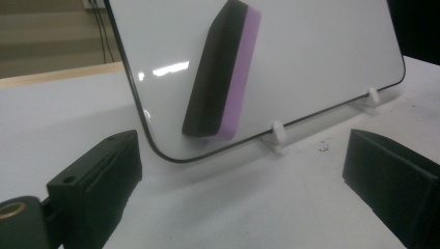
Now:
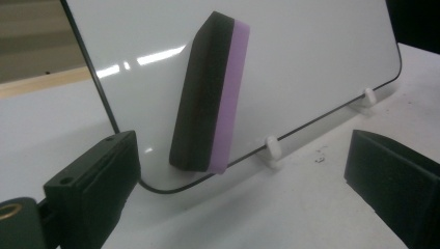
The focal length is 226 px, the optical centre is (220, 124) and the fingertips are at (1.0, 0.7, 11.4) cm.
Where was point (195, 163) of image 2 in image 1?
[205, 129]
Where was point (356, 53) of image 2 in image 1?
[360, 54]
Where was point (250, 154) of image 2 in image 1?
[257, 136]
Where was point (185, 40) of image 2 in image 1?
[202, 29]
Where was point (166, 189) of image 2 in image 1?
[178, 158]
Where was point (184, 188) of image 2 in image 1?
[194, 159]
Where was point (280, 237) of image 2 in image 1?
[283, 211]
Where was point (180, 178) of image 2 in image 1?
[191, 149]
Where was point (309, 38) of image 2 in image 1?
[315, 37]
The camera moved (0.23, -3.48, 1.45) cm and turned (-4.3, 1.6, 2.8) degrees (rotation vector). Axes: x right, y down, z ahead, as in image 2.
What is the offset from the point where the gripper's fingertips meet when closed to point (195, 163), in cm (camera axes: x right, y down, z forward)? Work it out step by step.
Match in image 1: (205, 129)
Lens distortion: small
With the camera's turn undone = (205, 129) rotated by (4.3, -1.6, -2.8) degrees = (198, 113)
Disparity in y = 113 - 163 = -50 px
Pixels from centre = 113 - 124 = -11 px
Depth = (focal length * move down - pixels from centre * move ahead) / disparity = (226 * (-3.48) - (-11) * 1.45) / (-50) = (-786.48 - (-15.95)) / (-50) = -770.53 / (-50) = 15.4 cm
Right of the camera = (x - centre x) * depth / focal length = (195 - 220) * 15.4 / 226 = -1.7 cm
Down from the camera = (y - centre y) * depth / focal length = (163 - 124) * 15.4 / 226 = 2.7 cm
Offset = (right, down, depth) - fingertips = (-1.7, 2.7, 15.4) - (1.0, 0.7, 11.4) = (-2.7, 2.0, 4.0) cm
Between the fingers? no
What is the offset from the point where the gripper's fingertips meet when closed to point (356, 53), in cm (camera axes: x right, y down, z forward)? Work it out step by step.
Match in image 1: (360, 54)
Lens distortion: small
With the camera's turn undone = (360, 54) rotated by (4.3, -1.6, -2.8) degrees = (351, 30)
Disparity in y = 30 - 53 = -23 px
Pixels from centre = 30 - 124 = -94 px
Depth = (focal length * move down - pixels from centre * move ahead) / disparity = (226 * (-3.48) - (-94) * 1.45) / (-23) = (-786.48 - (-136.3)) / (-23) = -650.18 / (-23) = 28.3 cm
Right of the camera ≈ 17.2 cm
Down from the camera ≈ -9.0 cm
Offset = (right, down, depth) - fingertips = (17.2, -9.0, 28.3) - (1.0, 0.7, 11.4) = (16.2, -9.7, 16.9) cm
Between the fingers? no
